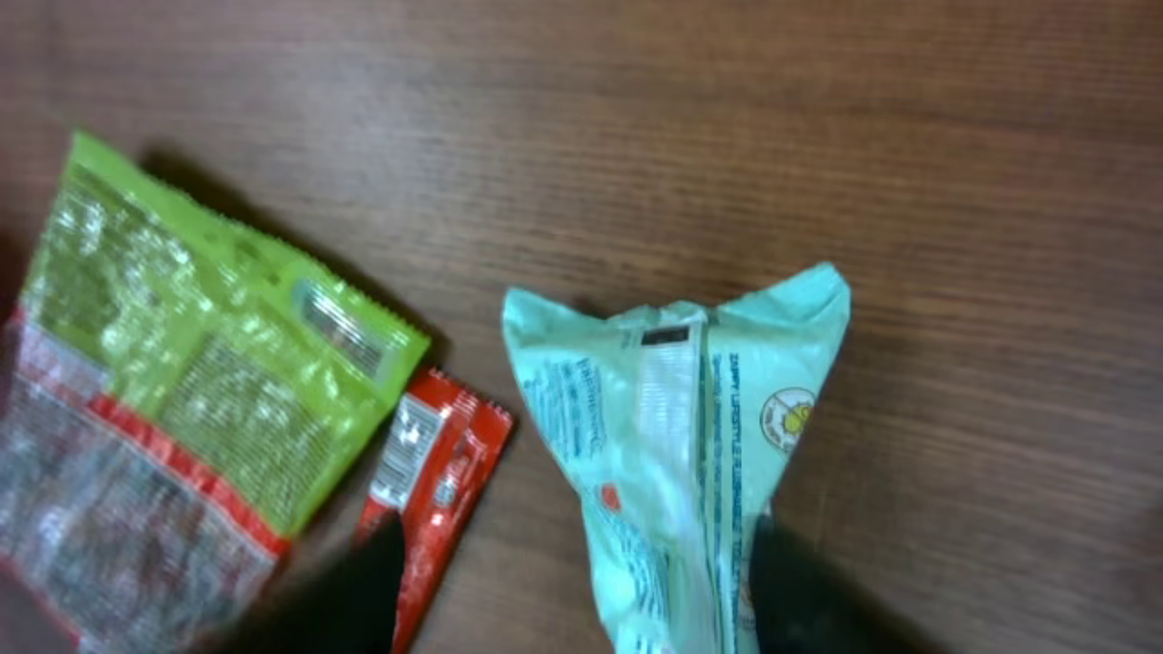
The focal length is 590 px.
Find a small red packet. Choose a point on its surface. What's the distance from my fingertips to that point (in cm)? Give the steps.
Where the fingertips would meet: at (574, 541), depth ≈ 9.5 cm
Small red packet: at (449, 429), depth ≈ 17.5 cm
Ahead = object depth - fingertip depth = 17.5 - 9.5 = 8.0 cm
Right of the fingertips ≈ -3.7 cm
Down from the fingertips ≈ -0.4 cm
Total distance = sqrt(ahead^2 + right^2 + down^2) = sqrt(8.0^2 + (-3.7)^2 + (-0.4)^2) = 8.8 cm
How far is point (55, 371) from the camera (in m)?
0.193
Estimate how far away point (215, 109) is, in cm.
19.8
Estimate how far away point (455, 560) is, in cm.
18.5
